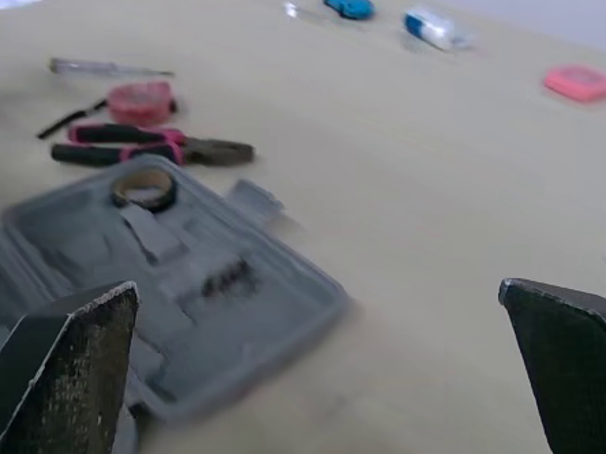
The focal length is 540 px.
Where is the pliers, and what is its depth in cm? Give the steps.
Position in the image: (169, 143)
Edge pixels: (53, 145), (250, 145)
Apparent span = 250 - 53 = 197 px
Actual span ≈ 15.2 cm
Distance = focal length · actual span / apparent span = 540 · 15.2 / 197 = 41.7 cm
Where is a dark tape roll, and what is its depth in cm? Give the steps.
Position in the image: (154, 180)
Edge pixels: (114, 183), (177, 194)
Apparent span = √((177 - 114)² + (194 - 183)²) = 64 px
Actual span ≈ 4.5 cm
Distance = focal length · actual span / apparent span = 540 · 4.5 / 64 = 38.0 cm
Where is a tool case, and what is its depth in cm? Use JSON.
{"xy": [234, 303], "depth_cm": 28.6}
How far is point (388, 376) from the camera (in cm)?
26.0
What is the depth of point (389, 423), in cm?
24.1
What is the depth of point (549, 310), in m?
0.09
